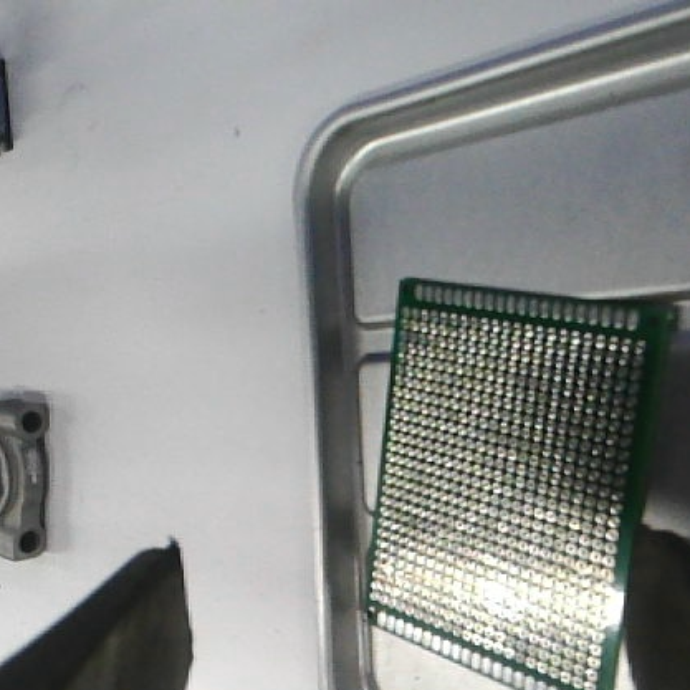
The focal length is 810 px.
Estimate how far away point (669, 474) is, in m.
0.149
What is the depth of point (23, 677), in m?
0.081
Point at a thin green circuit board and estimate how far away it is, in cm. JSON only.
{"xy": [518, 422], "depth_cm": 16.6}
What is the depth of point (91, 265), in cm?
26.1
